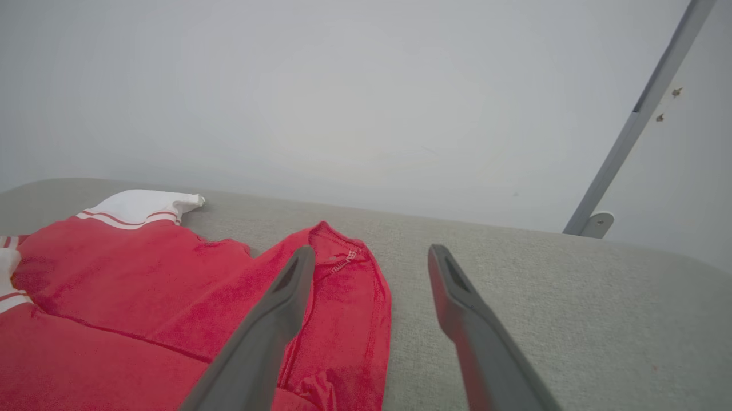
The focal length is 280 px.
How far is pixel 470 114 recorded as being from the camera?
411 mm

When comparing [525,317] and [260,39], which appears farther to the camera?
[260,39]

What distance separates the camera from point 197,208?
36.6 centimetres

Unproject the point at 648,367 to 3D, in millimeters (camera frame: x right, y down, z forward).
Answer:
(218, 126, 204)

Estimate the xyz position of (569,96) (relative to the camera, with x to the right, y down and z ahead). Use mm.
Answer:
(278, -148, 375)

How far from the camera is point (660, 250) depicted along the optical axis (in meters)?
0.306

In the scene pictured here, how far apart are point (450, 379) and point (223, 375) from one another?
0.190 metres

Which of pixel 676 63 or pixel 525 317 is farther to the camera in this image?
pixel 676 63

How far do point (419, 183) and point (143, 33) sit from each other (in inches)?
18.86

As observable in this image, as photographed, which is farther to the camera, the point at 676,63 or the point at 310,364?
the point at 676,63

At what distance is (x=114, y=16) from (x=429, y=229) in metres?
0.534

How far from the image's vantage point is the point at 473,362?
0.067 meters

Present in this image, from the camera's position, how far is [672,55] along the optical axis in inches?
14.03

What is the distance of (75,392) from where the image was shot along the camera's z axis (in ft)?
0.588

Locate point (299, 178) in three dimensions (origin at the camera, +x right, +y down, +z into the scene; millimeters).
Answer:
(-122, -49, 528)

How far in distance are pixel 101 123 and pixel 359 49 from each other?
20.24 inches

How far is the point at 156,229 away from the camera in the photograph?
0.310m

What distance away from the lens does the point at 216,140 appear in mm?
505

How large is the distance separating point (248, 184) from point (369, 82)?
311mm

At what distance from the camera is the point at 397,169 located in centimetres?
48.4

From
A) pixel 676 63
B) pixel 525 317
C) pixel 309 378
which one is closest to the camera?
pixel 309 378

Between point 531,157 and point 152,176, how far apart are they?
714mm

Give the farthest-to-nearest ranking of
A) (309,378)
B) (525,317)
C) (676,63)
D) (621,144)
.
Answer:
(621,144) → (676,63) → (525,317) → (309,378)
